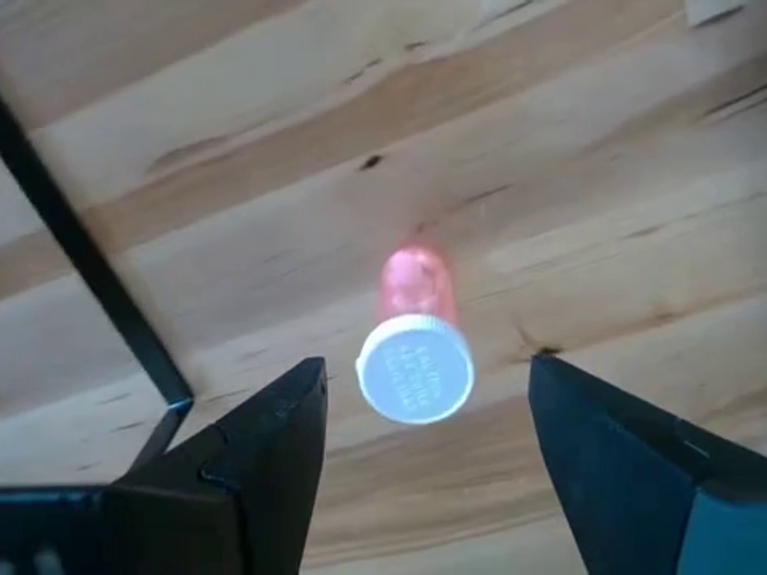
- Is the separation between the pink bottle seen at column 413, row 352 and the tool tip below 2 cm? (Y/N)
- Y.
